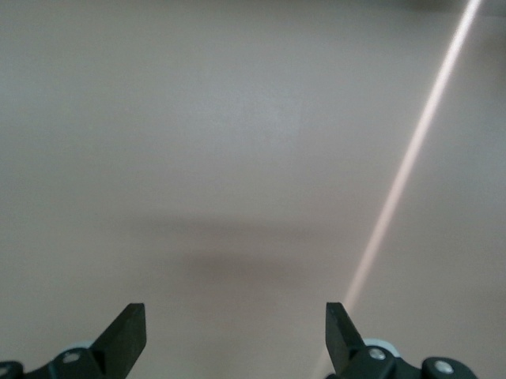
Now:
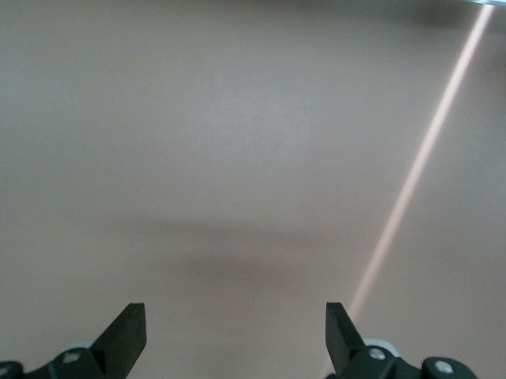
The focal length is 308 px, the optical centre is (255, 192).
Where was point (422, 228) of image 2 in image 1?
[417, 216]
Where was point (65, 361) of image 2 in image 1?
on the gripper
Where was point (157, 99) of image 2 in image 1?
[144, 91]
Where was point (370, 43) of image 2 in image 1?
[360, 29]
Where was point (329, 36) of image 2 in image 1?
[317, 23]
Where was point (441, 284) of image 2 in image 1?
[437, 272]
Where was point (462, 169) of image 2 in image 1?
[457, 155]
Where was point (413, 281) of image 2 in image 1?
[409, 270]
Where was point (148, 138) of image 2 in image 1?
[136, 132]
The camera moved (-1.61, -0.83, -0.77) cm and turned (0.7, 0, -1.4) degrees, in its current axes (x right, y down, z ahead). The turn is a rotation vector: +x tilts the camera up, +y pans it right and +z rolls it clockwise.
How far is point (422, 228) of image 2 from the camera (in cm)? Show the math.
Same point in image 1: (417, 216)
Lens distortion: small
With the camera's turn undone = (417, 216) rotated by (-0.7, 0, 1.4) degrees = (416, 224)
Parallax in x = 416 - 422 = -6 px, too small to triangulate
Depth ≈ 60.2 cm
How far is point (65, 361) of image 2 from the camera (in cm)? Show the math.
Same point in image 1: it moves with the camera, so can't triangulate
Depth ≈ 10.1 cm
